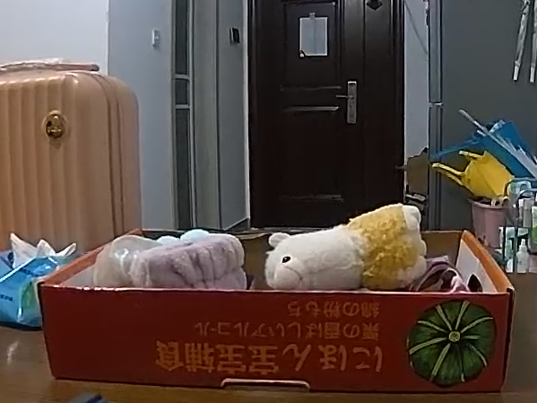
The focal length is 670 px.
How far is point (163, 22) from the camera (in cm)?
341.8
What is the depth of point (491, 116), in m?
3.08
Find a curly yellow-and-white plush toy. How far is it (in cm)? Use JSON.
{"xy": [378, 249], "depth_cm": 47.4}
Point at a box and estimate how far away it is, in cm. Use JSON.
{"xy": [448, 343], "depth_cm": 42.6}
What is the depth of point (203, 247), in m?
0.49
